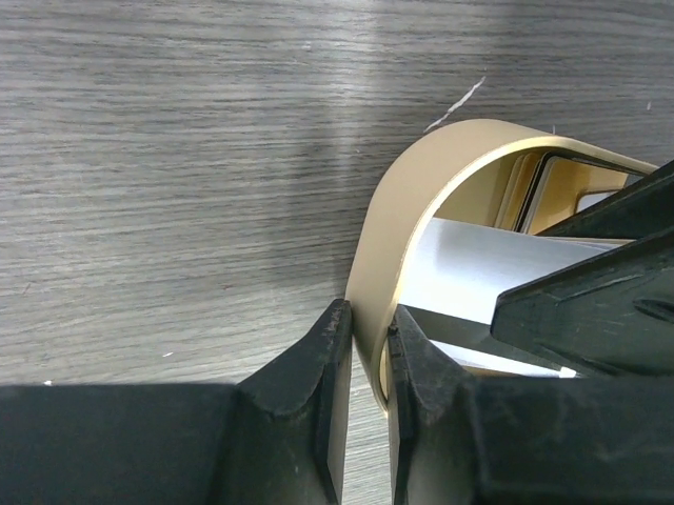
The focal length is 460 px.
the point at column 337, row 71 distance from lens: 0.133 metres.
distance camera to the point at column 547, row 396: 0.032 metres.
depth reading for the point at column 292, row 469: 0.056 metres.
